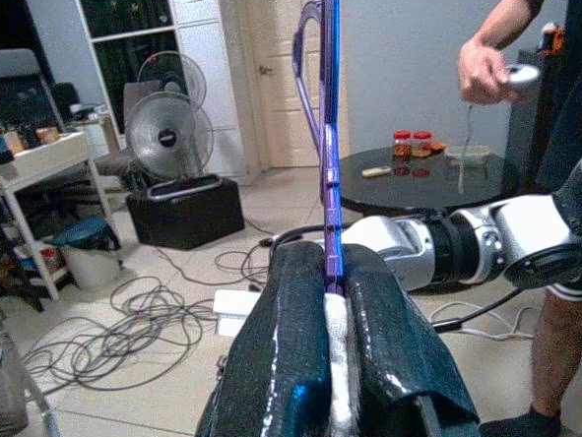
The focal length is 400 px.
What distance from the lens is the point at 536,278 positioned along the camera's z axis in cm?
33.9

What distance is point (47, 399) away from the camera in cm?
121.2

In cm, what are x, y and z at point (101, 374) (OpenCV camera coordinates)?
(-61.5, 50.9, 128.3)

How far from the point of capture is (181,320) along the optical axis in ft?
4.888

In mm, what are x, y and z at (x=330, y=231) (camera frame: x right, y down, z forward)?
(10, 3, 98)

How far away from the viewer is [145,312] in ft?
5.070

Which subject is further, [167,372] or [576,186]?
[167,372]

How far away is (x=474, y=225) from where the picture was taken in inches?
13.81

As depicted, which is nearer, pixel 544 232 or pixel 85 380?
pixel 544 232

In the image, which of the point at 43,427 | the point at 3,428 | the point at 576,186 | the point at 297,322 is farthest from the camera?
the point at 43,427

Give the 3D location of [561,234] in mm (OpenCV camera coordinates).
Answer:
(218, 13, 323)

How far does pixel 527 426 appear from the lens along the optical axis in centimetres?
101.1

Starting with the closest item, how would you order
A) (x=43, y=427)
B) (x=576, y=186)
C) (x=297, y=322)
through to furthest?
(x=297, y=322) < (x=576, y=186) < (x=43, y=427)

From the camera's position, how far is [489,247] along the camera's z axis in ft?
1.125

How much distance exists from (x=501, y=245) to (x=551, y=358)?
0.722 meters

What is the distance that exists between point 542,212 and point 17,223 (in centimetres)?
174.8

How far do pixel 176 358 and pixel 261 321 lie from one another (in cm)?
138.6

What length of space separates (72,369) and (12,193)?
27.93 inches

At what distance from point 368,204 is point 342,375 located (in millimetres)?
997

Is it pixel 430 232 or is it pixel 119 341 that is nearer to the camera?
pixel 430 232

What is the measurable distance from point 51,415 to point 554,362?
1.343 metres

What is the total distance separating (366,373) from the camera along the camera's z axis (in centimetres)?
6.0

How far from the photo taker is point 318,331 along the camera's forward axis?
2.55 inches
